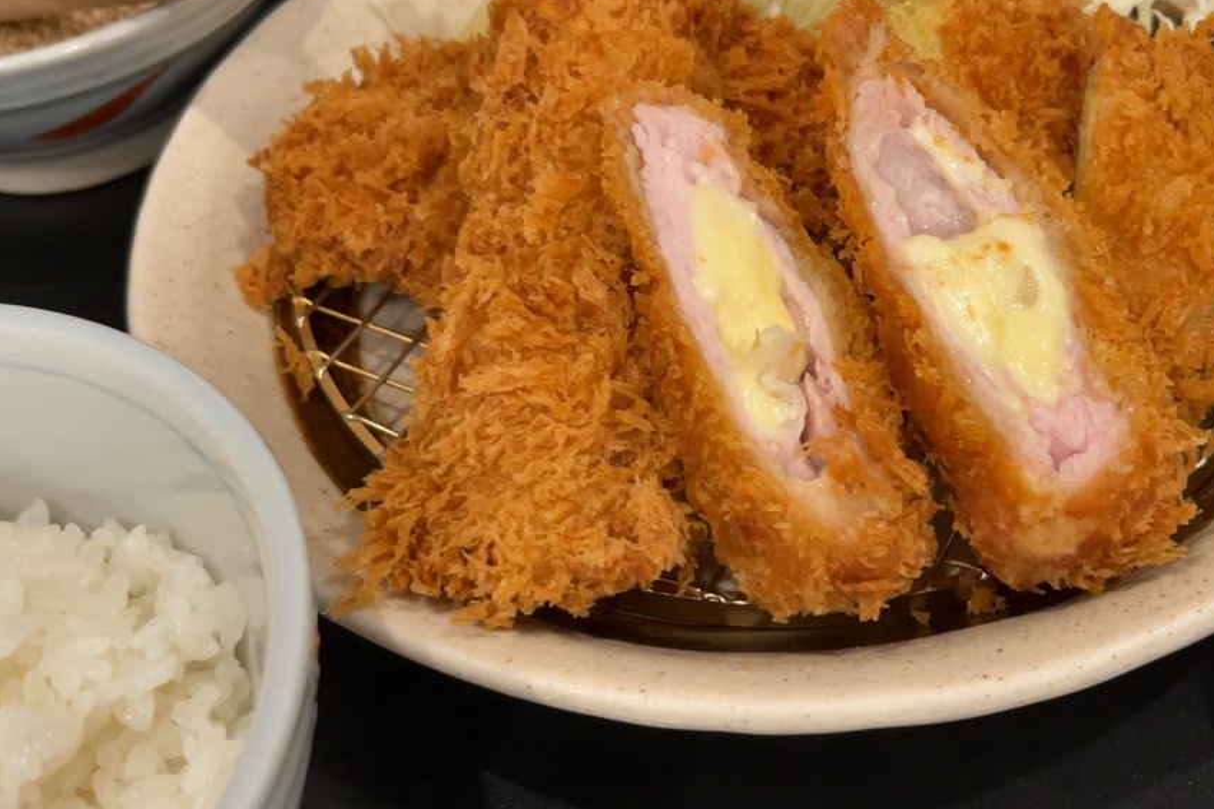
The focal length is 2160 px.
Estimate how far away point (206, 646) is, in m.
0.36
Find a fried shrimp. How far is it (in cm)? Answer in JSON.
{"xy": [530, 181], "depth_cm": 42.5}
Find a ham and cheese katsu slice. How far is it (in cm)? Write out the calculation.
Pixel: (998, 324)
Opposite edges: (842, 2), (1121, 570)
Size in the image = √((1121 − 842)² + (570 − 2)²) = 633 px
Physical size ≈ 11.8 cm
Distance from the camera = focal length × physical size / size in the image = 2160 × 11.8 / 633 = 40.3 cm
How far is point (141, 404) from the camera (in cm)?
36.4
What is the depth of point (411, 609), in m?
0.39
